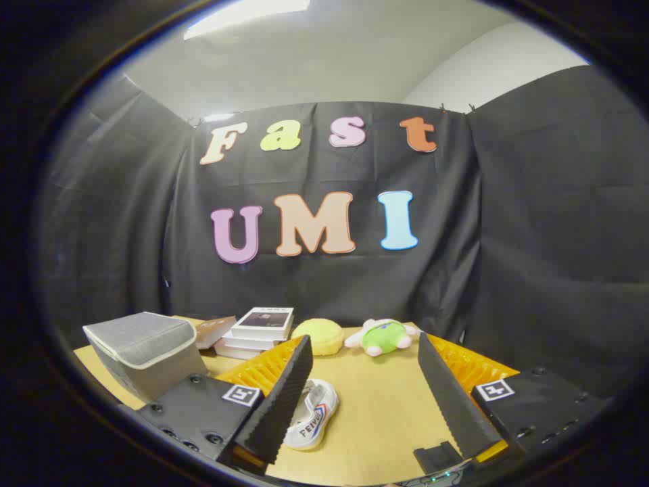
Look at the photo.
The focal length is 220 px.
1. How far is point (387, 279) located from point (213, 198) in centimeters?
112.9 centimetres
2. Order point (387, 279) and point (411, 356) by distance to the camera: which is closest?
Point (411, 356)
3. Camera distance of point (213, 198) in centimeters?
120.8 centimetres
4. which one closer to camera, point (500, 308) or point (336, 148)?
Point (500, 308)
